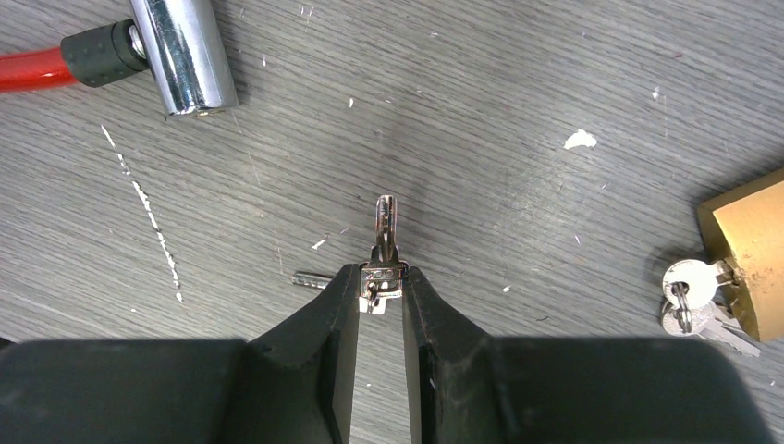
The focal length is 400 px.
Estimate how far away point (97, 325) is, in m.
0.19
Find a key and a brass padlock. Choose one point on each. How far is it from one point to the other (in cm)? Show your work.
Key: at (698, 277), depth ≈ 14.3 cm
Brass padlock: at (741, 216), depth ≈ 13.0 cm
Offset in the image plane ≈ 2.2 cm
Depth offset = 14.3 - 13.0 = 1.3 cm
Straight-line distance = √(offset in the image plane² + depth offset²) = √(2.2² + 1.3²) = 2.6 cm
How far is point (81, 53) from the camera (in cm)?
13.0
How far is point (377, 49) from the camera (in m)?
0.14
